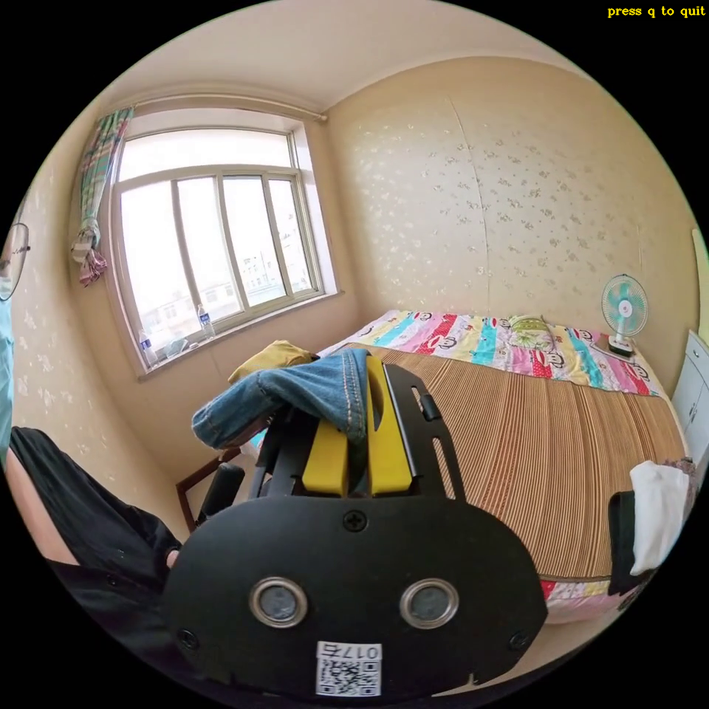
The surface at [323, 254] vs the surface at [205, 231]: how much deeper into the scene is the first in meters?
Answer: Approximately 0.8 metres
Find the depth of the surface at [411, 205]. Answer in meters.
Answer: Approximately 1.5 metres
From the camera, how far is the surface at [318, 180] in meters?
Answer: Approximately 1.7 metres
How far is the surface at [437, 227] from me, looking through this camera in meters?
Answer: Approximately 1.5 metres
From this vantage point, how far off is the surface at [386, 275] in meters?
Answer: Approximately 2.0 metres
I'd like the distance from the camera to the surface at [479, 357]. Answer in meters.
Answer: Approximately 1.1 metres
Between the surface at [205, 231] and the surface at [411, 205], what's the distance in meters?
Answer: Approximately 1.9 metres
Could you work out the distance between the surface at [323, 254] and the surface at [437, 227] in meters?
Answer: Approximately 1.2 metres
